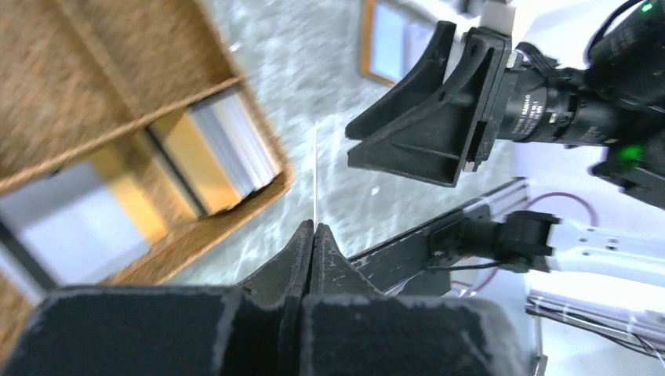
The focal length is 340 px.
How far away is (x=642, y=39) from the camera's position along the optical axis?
0.192 m

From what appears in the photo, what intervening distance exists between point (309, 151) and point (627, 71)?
278mm

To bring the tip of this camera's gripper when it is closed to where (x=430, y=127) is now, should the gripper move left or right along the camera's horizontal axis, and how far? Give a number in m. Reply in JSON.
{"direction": "right", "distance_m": 0.073}

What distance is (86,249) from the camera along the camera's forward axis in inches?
10.04

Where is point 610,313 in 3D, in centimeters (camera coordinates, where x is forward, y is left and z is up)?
(69.5, -57.9, -25.7)

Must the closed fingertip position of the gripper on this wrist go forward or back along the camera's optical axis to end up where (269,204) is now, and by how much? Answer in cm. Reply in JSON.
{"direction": "forward", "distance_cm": 13.9}

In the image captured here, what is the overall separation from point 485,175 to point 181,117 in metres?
0.576

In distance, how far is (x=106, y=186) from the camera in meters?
0.261

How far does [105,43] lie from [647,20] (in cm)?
36.1

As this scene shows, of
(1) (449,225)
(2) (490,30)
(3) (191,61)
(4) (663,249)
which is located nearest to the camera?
(2) (490,30)

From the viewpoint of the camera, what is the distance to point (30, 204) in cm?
23.4

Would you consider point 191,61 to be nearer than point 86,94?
No

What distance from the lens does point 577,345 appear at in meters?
0.788

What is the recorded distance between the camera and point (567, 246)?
1.468 ft

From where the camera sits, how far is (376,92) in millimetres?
457

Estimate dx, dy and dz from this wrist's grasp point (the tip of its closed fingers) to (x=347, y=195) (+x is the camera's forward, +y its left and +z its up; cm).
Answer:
(27.9, -2.6, 1.1)

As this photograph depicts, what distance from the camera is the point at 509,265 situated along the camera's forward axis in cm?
50.3

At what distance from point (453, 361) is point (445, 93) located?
0.207 meters

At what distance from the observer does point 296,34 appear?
37.4 centimetres

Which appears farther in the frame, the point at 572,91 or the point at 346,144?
the point at 346,144

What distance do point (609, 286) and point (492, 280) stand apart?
0.890 ft

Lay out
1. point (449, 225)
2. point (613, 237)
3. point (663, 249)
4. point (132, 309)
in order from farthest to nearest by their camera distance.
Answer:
point (449, 225), point (613, 237), point (663, 249), point (132, 309)

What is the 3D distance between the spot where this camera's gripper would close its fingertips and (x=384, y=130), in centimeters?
11.3

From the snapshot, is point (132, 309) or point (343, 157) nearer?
point (132, 309)

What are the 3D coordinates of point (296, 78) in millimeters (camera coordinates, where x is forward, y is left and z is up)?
(375, 39, 124)

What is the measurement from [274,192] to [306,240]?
0.614ft

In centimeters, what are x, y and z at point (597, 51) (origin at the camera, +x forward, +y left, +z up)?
(22.1, -17.6, 9.2)
